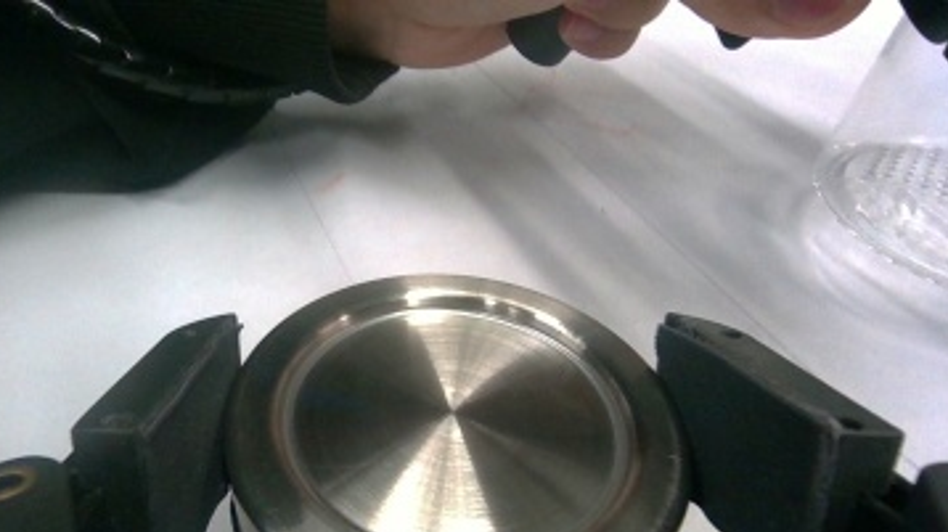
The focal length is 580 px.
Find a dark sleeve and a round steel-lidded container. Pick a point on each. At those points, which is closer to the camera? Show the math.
Dark sleeve: pixel (263, 38), depth ≈ 16.3 cm
Round steel-lidded container: pixel (456, 453), depth ≈ 7.6 cm
Comparison: 7.6 < 16.3
Answer: round steel-lidded container
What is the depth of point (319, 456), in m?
0.075
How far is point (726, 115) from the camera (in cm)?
21.0
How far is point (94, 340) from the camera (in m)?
0.164
